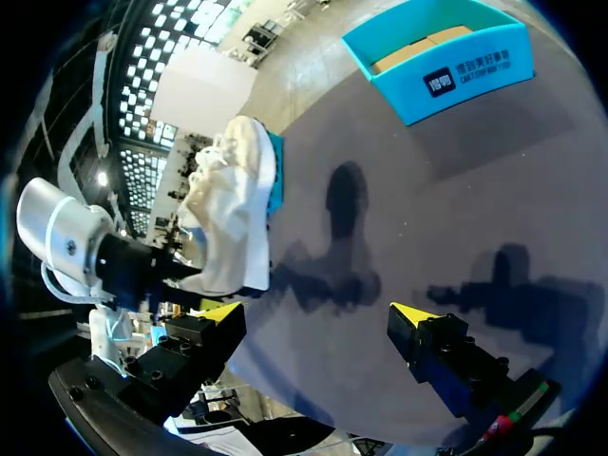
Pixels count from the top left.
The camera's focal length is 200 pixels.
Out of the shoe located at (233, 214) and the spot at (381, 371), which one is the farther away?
That's the spot at (381, 371).
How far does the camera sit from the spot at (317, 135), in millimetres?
The spot at (317, 135) sits about 545 mm away.
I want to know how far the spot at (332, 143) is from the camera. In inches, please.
Maybe 19.4 in.
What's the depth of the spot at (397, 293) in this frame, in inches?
Close to 12.2 in.
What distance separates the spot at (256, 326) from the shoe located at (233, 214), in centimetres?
They're about 52.9 cm apart.
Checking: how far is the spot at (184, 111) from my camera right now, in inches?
Estimated at 163.3 in.
